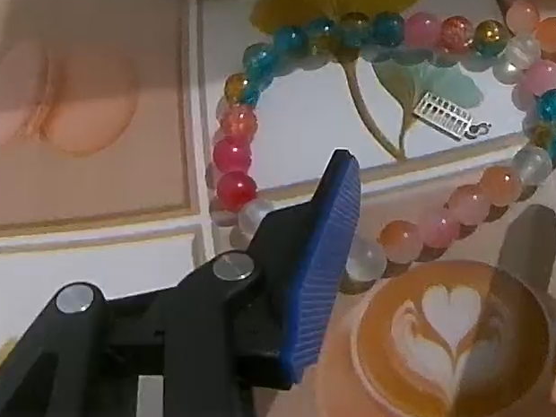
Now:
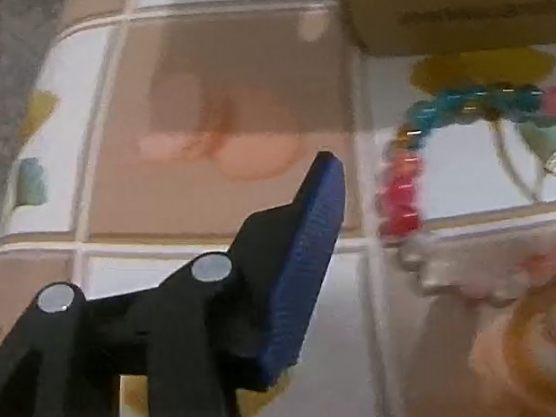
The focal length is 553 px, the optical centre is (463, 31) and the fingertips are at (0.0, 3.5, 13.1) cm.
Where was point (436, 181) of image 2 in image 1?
[276, 140]
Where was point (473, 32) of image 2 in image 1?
out of view
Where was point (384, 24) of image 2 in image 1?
out of view
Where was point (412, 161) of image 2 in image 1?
[245, 117]
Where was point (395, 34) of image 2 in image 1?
out of view
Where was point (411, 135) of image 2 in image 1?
[242, 86]
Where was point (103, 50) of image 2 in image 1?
out of view
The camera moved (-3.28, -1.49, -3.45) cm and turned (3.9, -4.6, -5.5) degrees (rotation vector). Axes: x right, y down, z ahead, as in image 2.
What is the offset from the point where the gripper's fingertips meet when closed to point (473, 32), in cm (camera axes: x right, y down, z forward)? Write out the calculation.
In image 1: out of view, so can't triangulate
Depth ≈ 20.6 cm
Right of the camera = (x - centre x) * depth / focal length = (473 - 463) * 20.6 / 553 = 0.4 cm
Down from the camera = (y - centre y) * depth / focal length = (32 - 31) * 20.6 / 553 = 0.0 cm
From the fingertips = (right, down, depth) - fingertips = (0.4, 0.0, 20.6) - (0.0, 3.5, 13.1) = (0.4, -3.5, 7.5) cm
Would closing now pinch that exact spot? no
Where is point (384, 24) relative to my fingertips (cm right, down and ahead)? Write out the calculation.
In image 1: out of view, so can't triangulate
Depth ≈ 19.5 cm
Right of the camera = (x - centre x) * depth / focal length = (384 - 463) * 19.5 / 553 = -2.8 cm
Down from the camera = (y - centre y) * depth / focal length = (24 - 31) * 19.5 / 553 = -0.2 cm
From the fingertips = (right, down, depth) - fingertips = (-2.8, -0.2, 19.5) - (0.0, 3.5, 13.1) = (-2.8, -3.7, 6.4) cm
Would closing now pinch that exact spot? no
